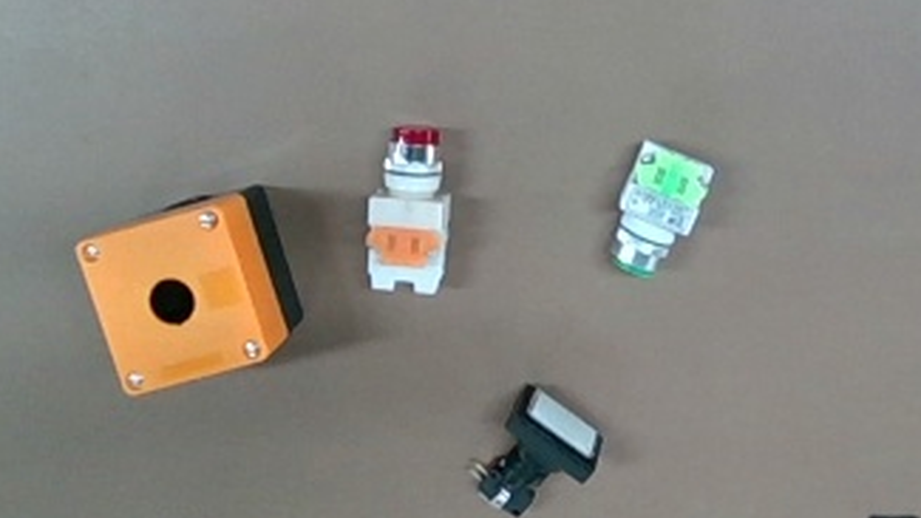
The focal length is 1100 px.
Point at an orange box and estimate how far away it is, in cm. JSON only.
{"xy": [191, 287], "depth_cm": 50.6}
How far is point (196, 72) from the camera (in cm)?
55.8
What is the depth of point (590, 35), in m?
0.56
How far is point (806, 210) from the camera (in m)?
0.57
